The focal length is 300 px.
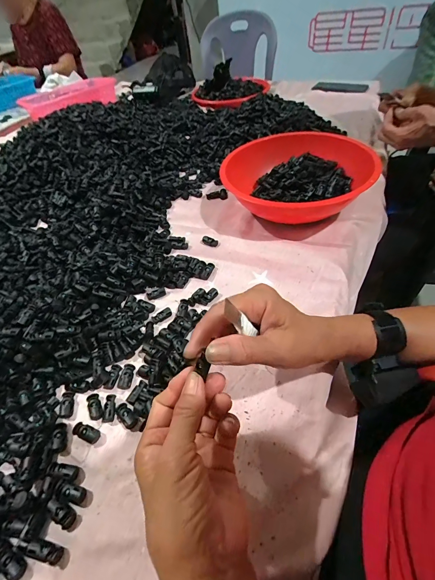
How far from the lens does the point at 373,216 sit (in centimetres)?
50.5

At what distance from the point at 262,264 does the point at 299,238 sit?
0.266 ft

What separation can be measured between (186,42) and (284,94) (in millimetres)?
1829

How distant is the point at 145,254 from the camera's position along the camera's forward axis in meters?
0.467

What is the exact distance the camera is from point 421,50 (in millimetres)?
1401

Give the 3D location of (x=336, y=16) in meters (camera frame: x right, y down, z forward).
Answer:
(0.586, -1.347, 1.456)

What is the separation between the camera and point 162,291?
1.393ft

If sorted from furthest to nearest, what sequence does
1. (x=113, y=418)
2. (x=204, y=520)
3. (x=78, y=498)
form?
(x=113, y=418), (x=78, y=498), (x=204, y=520)

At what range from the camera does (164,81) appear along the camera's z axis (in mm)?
997

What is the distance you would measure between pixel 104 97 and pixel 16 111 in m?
0.361

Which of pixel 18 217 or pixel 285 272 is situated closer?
pixel 285 272

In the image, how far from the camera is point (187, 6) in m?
1.947

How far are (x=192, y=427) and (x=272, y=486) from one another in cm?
11.4

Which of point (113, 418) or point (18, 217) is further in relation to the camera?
point (18, 217)

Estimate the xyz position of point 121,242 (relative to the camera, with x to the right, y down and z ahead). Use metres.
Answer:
(-0.155, -0.076, 0.479)

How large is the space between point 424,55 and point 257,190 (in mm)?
1613

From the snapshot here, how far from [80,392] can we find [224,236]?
12.16 inches

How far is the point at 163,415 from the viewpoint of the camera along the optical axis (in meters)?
0.238

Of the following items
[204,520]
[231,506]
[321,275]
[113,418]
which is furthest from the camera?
[321,275]

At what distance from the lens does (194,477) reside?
0.601ft

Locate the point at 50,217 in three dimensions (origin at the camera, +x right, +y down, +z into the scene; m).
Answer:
(-0.326, -0.141, 0.578)

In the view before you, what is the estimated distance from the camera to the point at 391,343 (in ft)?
0.972

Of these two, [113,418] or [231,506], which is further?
[113,418]
